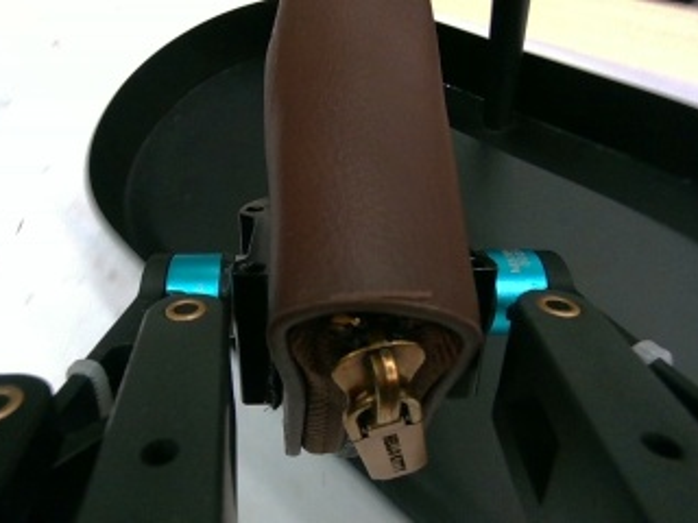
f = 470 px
Query: Find the brown leather pouch and give the pixel. It may not be in the frame, in which case answer 'N/A'.
Result: x=358, y=175
